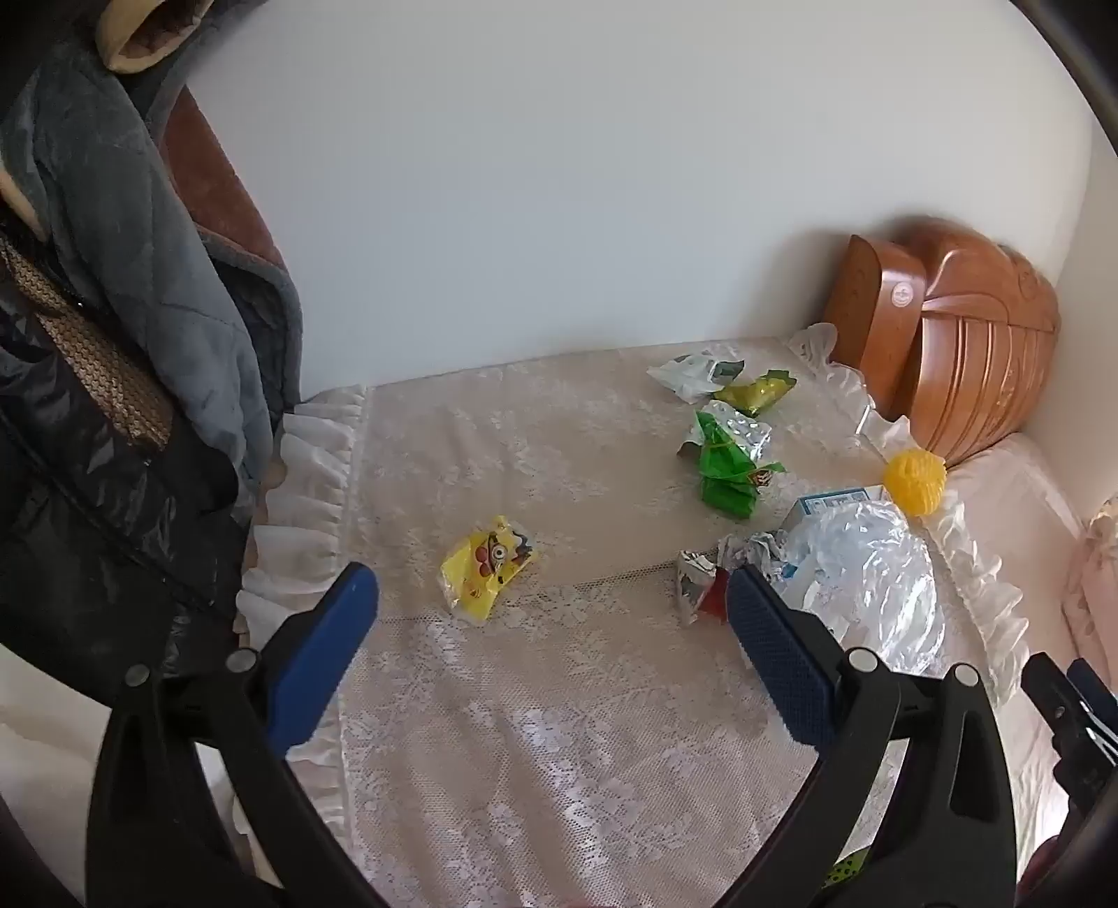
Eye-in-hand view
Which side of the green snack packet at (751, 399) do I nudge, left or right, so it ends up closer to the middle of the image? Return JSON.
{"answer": "right"}

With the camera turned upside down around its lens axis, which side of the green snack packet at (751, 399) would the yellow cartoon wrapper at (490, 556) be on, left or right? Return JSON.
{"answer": "right"}

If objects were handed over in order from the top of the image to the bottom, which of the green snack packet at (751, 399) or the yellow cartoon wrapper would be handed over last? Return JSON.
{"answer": "the yellow cartoon wrapper"}

